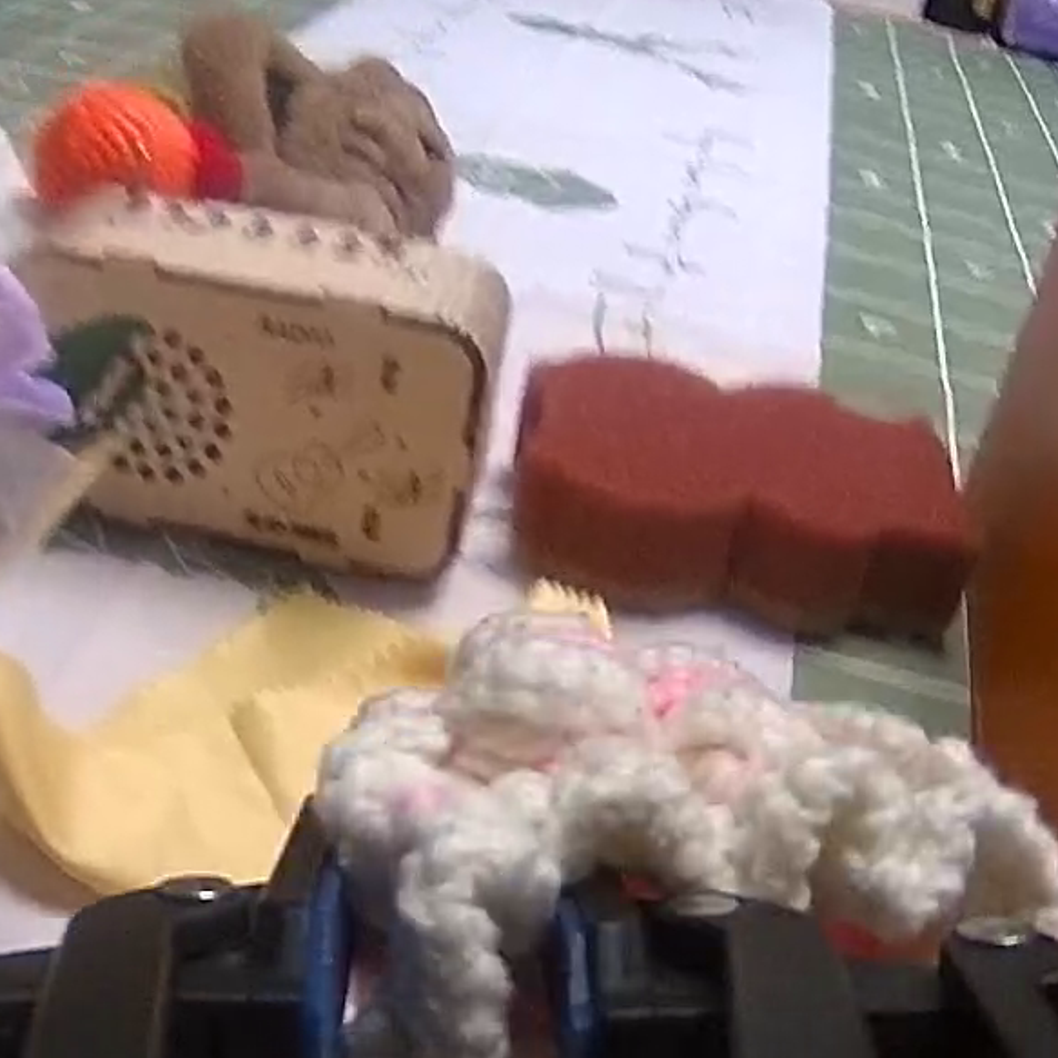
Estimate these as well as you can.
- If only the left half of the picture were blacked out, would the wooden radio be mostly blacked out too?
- Yes.
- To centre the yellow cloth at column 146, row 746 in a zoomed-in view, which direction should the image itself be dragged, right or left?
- Right.
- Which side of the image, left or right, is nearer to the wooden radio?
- Left.
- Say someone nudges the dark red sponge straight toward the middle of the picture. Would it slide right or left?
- Left.
